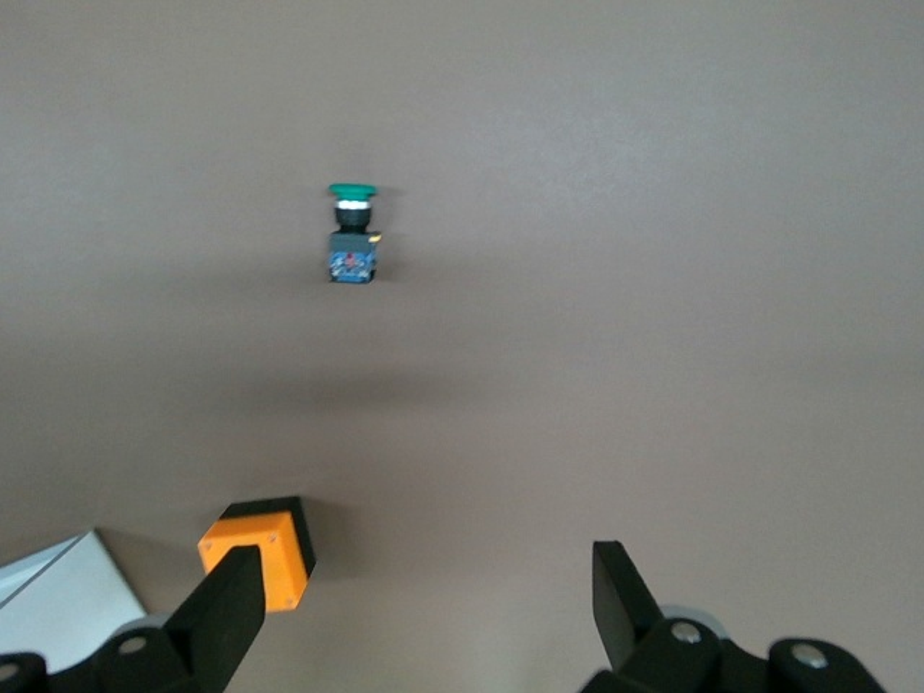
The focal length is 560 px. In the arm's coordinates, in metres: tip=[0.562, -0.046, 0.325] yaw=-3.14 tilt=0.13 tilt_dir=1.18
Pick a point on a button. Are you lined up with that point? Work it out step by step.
Button: at (351, 231)
Where the gripper would land: (467, 329)
Error right in the image ≈ -0.092 m
Error up in the image ≈ 0.085 m
Image right, in the arm's axes = (cos(yaw), sin(yaw)) = (cos(-3.14), sin(-3.14)) = (-1.000, -0.002)
Image up, in the arm's axes = (-sin(yaw), cos(yaw)) = (0.002, -1.000)
Move = error right × image right + error up × image up = -0.092 × (-1.000, -0.002) + 0.085 × (0.002, -1.000) = (0.092, -0.085) m
Target = tip + move = (0.562, -0.046) + (0.092, -0.085) = (0.654, -0.131) m
Length of the move = √(0.092² + (-0.085)²) = 0.125 m
Lined up (within 0.02 m)? 0.125 ≥ 0.02, so no
